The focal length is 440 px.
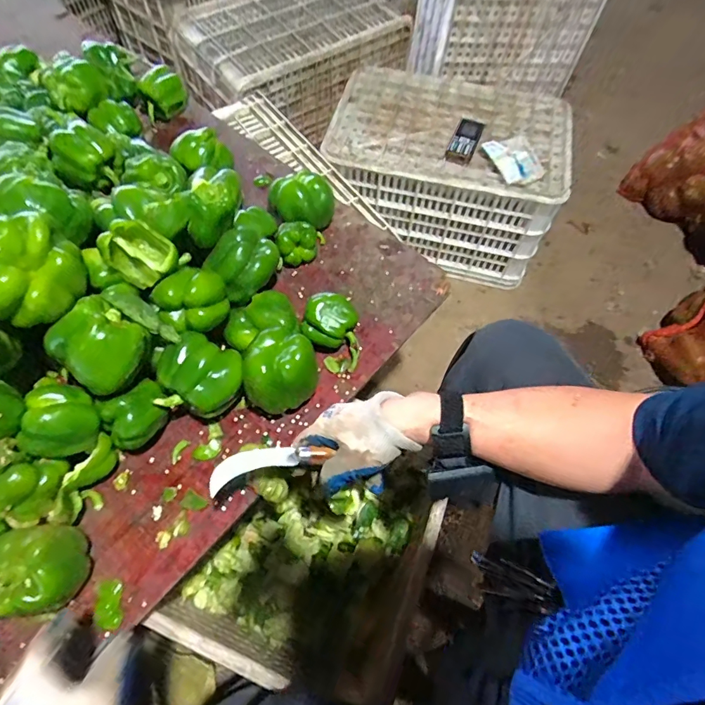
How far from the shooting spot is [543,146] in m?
0.891

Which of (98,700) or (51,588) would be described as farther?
(51,588)

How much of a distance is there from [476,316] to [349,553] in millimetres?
649

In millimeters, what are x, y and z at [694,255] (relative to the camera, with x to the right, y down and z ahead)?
(855, -243, 1097)

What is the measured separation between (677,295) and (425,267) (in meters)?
0.792

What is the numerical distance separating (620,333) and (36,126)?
46.42 inches

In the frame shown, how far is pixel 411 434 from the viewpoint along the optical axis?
41.3 cm

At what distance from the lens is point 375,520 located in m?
0.653

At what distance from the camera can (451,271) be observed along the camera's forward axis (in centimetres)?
106.7

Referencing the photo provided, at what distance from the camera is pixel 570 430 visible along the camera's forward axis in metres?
0.391

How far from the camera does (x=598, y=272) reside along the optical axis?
1.115 m

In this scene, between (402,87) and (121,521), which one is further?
(402,87)

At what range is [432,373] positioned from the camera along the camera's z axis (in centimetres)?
95.7

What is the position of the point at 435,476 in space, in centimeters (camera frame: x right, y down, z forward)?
(8.2, 12.2, 43.3)

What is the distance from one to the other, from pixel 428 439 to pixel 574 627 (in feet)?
0.575

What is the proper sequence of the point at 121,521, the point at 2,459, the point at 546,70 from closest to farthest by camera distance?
the point at 2,459, the point at 121,521, the point at 546,70

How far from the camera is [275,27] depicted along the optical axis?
0.994 metres

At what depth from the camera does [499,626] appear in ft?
1.342

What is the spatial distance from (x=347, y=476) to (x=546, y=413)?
194 mm

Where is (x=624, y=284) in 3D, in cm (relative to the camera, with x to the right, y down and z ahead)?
(67.6, -16.8, 108.8)

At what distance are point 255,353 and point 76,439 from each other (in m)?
0.208

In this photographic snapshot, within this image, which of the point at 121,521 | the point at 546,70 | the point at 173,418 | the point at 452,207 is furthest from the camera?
the point at 546,70

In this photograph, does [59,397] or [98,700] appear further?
[59,397]
